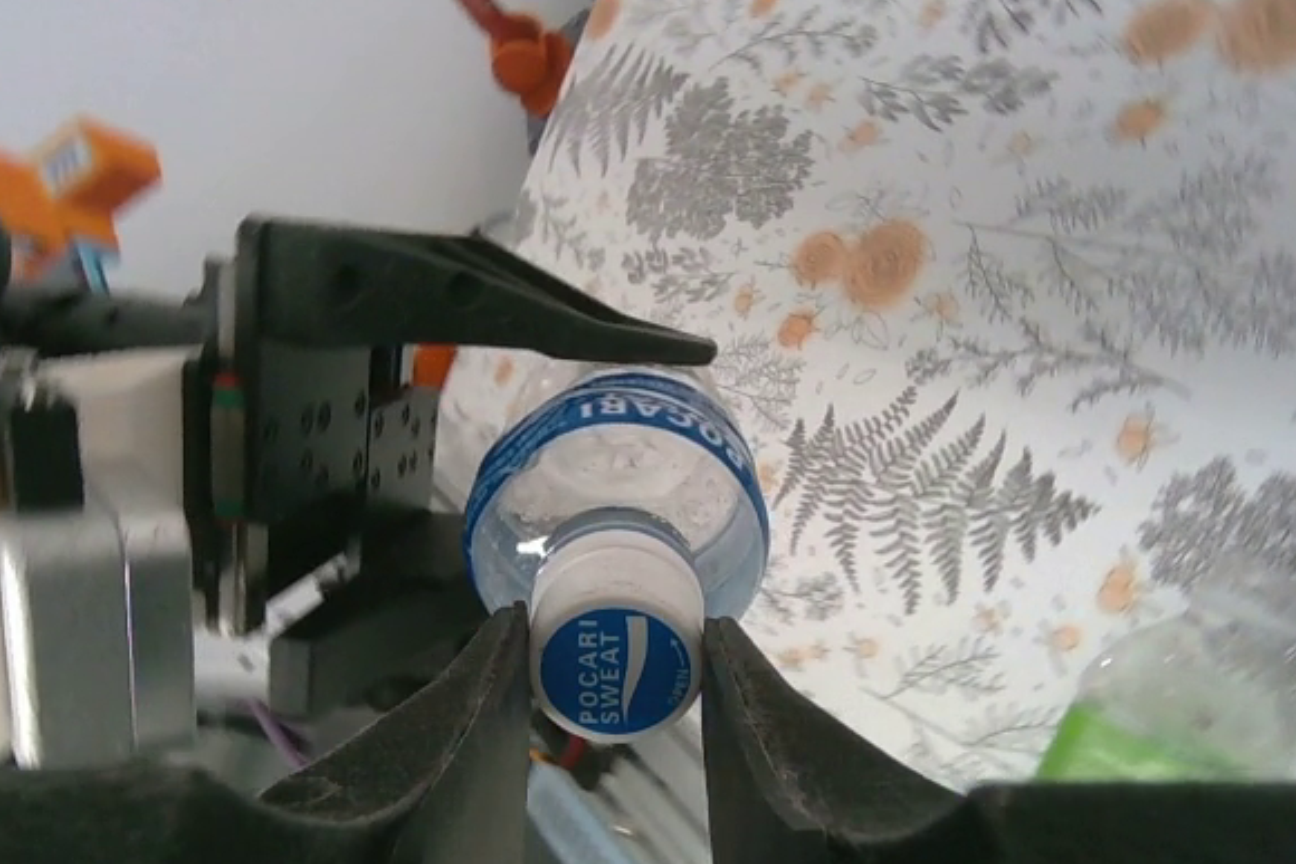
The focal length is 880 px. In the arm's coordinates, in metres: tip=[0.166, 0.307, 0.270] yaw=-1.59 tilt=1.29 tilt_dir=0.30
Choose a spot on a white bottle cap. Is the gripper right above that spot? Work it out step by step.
White bottle cap: pixel (611, 657)
Going straight down, the gripper lands at: (1099, 698)
Gap right in the picture ≈ 0.006 m (as if seen from straight overhead; perspective puts the point's pixel left of the landing spot)
Gap up in the picture ≈ -0.006 m (as if seen from straight overhead; perspective puts the point's pixel above the landing spot)
Picture right, in the arm's axes = (cos(yaw), sin(yaw)) = (cos(-1.59), sin(-1.59)) = (-0.019, -1.000)
Picture up, in the arm's axes = (-sin(yaw), cos(yaw)) = (1.000, -0.019)
Move = gap right * picture right + gap up * picture up = 0.006 * (-0.019, -1.000) + (-0.006) * (1.000, -0.019) = (-0.006, -0.006) m
Target = tip + move = (0.166, 0.307) + (-0.006, -0.006) = (0.160, 0.301) m
Length of the move = sqrt((-0.006)^2 + (-0.006)^2) = 0.008 m
Lined up (within 0.02 m)? 0.008 < 0.02, so yes
